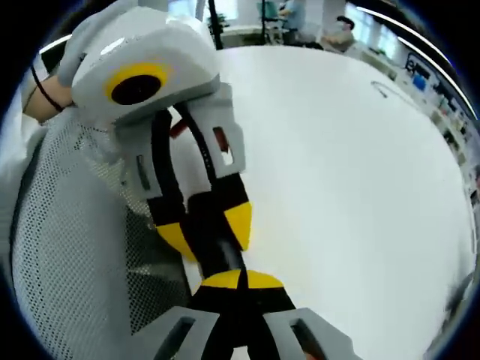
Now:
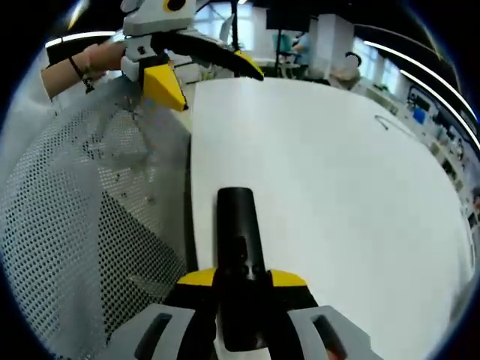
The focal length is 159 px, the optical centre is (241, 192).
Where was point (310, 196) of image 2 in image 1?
[299, 186]
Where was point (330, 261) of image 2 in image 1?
[318, 258]
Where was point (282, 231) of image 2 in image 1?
[268, 229]
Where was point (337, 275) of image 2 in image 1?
[325, 272]
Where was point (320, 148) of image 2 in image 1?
[312, 125]
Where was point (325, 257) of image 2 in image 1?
[313, 254]
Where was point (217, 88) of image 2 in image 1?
hidden
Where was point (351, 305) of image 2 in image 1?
[338, 301]
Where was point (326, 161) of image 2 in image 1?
[318, 142]
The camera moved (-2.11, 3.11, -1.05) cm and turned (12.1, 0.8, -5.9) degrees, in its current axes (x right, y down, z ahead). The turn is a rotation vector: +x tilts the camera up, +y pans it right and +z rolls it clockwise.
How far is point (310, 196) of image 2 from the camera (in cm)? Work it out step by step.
Match in image 1: (299, 186)
Lens distortion: too large to triangulate
Depth ≈ 17.5 cm
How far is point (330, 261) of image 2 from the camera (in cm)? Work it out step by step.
Match in image 1: (318, 258)
Lens distortion: too large to triangulate
Depth ≈ 12.7 cm
